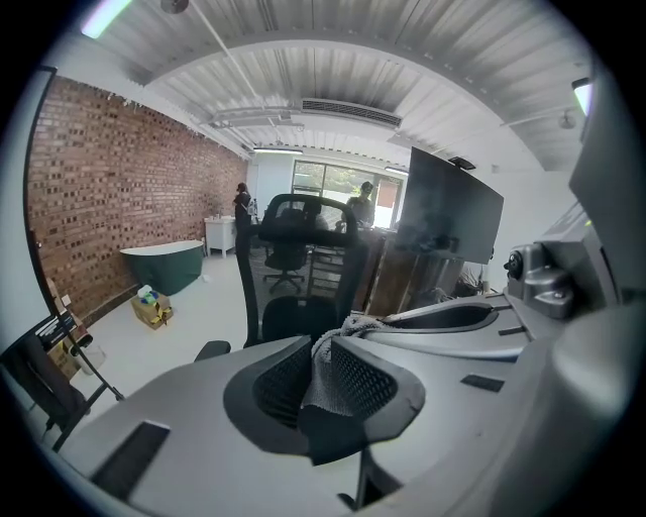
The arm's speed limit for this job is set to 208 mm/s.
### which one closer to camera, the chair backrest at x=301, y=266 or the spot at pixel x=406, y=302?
the chair backrest at x=301, y=266

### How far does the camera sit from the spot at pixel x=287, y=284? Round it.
Its depth is about 0.6 metres.

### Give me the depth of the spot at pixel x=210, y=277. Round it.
2.1 metres, roughly.

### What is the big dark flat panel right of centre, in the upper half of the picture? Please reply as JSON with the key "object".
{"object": "large display screen"}

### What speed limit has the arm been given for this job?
The arm's speed limit is 208 mm/s.

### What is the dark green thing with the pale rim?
It looks like a freestanding bathtub.

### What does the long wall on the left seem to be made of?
It seems to be made of reddish-brown bricks.

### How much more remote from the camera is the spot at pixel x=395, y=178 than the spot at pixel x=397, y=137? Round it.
About 1.7 metres further away.

